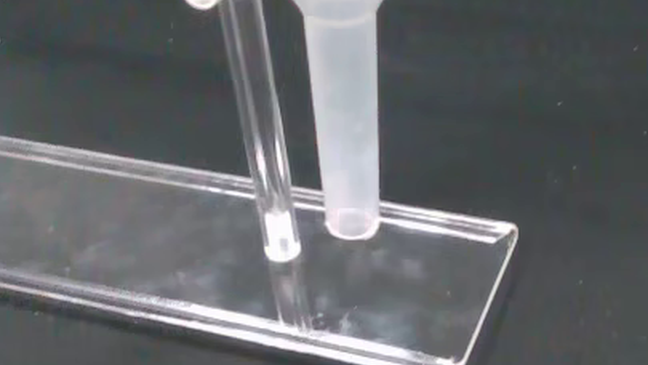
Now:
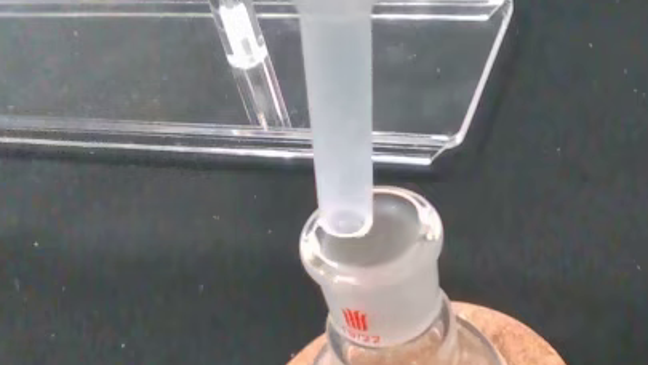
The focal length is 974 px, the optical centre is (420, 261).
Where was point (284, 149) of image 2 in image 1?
[309, 347]
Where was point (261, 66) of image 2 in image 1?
[294, 262]
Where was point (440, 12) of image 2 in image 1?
[454, 228]
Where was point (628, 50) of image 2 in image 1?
[612, 293]
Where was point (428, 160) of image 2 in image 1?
out of view
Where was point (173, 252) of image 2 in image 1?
out of view
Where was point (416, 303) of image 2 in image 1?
out of view
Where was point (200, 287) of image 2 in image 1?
out of view
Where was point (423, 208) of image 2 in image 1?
out of view
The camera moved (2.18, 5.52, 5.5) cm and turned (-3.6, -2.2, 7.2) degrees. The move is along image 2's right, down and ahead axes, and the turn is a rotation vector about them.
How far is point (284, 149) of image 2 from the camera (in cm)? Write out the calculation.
Same point in image 1: (309, 347)
Lens distortion: small
Without the rotation = (309, 347) rotated by (3.6, 2.2, -7.2) degrees = (355, 296)
Disparity in y = 296 - 149 = 147 px
Pixels from centre = 296 - 261 = 35 px
Depth = (focal length * move down - pixels from centre * move ahead) / disparity = (974 * 5.52 - 35 * 5.5) / 147 = (5376.48 - 192.5) / 147 = 5183.98 / 147 = 35.3 cm
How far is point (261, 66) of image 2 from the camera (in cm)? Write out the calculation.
Same point in image 1: (294, 262)
Lens distortion: small
Without the rotation = (294, 262) rotated by (3.6, 2.2, -7.2) degrees = (329, 214)
Disparity in y = 214 - 66 = 148 px
Pixels from centre = 214 - 261 = -47 px
Depth = (focal length * move down - pixels from centre * move ahead) / disparity = (974 * 5.52 - (-47) * 5.5) / 148 = (5376.48 - (-258.5)) / 148 = 5634.98 / 148 = 38.1 cm
